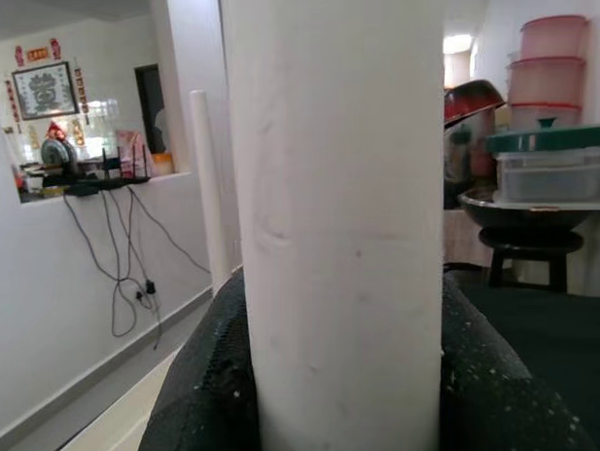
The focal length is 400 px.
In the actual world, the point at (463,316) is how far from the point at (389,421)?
23 mm

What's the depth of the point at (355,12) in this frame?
63 mm

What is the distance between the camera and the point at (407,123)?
68 mm

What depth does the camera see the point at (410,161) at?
70 mm

